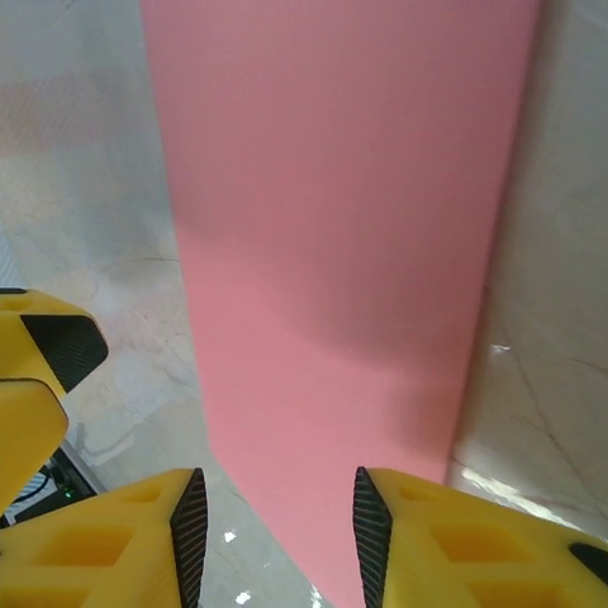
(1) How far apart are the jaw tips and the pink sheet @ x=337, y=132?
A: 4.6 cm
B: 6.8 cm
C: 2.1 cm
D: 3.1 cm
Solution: B
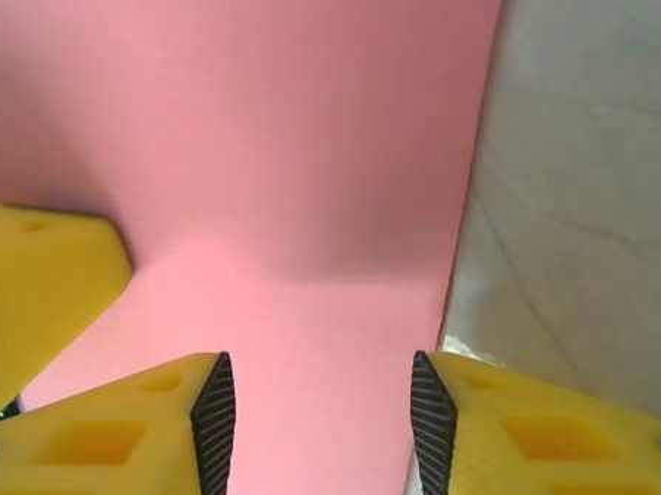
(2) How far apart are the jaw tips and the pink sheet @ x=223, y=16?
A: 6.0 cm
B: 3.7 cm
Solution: A
